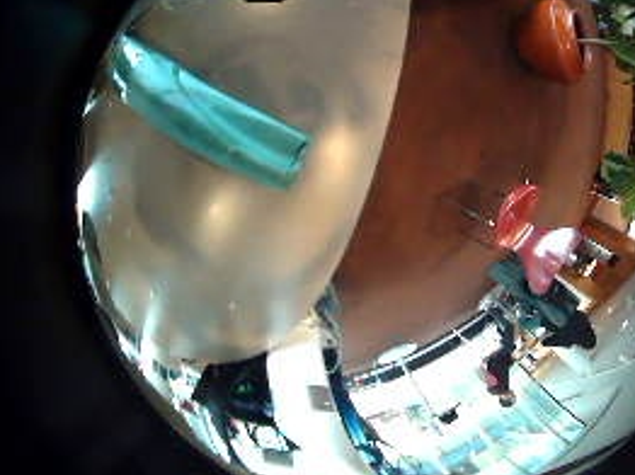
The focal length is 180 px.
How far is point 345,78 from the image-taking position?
87mm

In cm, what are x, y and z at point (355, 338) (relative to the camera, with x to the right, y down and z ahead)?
(28.7, 101.5, 178.0)

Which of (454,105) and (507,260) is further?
(507,260)

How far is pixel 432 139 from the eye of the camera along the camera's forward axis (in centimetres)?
72.5

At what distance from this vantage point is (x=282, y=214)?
0.142 meters

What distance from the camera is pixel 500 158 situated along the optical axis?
29.72 inches

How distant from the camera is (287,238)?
15.4 cm

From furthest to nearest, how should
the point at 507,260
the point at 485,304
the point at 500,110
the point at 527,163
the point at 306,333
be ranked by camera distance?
1. the point at 485,304
2. the point at 507,260
3. the point at 527,163
4. the point at 500,110
5. the point at 306,333

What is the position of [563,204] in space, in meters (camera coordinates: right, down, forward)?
(3.831, -0.198, 1.065)

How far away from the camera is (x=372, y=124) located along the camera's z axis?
103mm

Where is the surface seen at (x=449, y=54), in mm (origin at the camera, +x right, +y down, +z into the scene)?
(566, -925, 436)

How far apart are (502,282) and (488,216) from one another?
1.008 metres

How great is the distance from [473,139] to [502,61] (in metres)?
0.631

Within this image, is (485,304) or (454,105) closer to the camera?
(454,105)

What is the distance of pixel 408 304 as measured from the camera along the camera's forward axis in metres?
1.566

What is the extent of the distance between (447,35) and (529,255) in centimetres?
140.1

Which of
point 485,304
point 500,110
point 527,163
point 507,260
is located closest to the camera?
point 500,110

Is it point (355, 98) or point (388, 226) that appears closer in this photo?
point (355, 98)

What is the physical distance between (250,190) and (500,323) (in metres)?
3.459

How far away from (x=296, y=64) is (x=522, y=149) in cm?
179.9

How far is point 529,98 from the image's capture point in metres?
0.418

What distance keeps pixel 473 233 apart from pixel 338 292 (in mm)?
1202

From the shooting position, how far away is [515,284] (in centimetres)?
119.7
